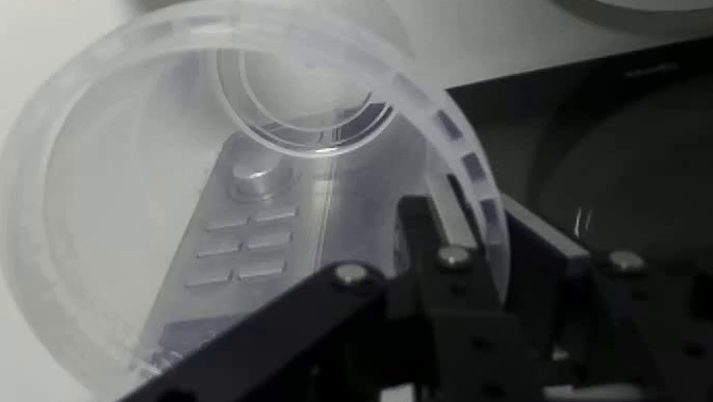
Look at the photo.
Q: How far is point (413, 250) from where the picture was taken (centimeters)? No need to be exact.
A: 14
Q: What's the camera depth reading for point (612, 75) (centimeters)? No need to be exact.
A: 43
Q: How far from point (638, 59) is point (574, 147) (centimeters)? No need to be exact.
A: 8
